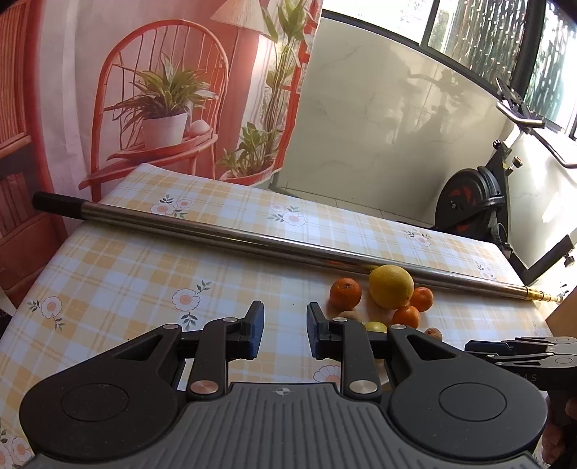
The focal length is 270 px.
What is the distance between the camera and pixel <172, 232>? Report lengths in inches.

Around 13.3in

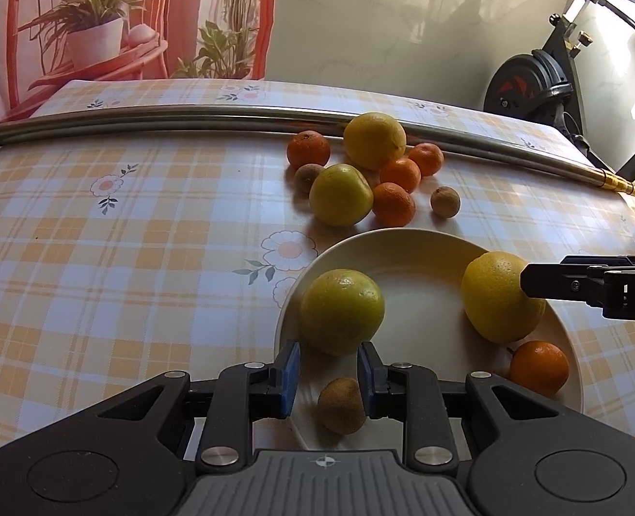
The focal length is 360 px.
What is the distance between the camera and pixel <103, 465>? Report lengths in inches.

Around 2.0in

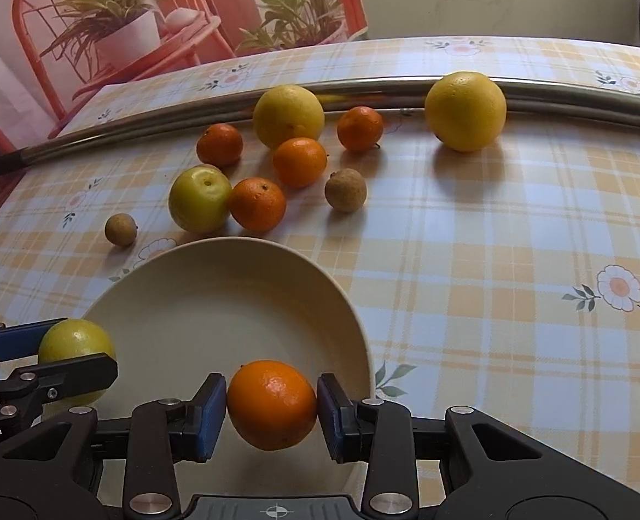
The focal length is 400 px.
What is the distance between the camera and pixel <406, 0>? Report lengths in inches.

Around 44.8in

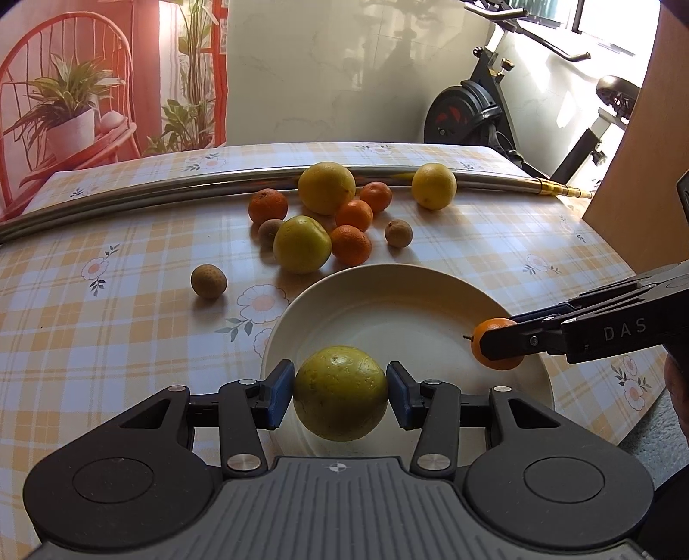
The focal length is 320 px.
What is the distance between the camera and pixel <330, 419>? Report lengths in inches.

Around 5.1in

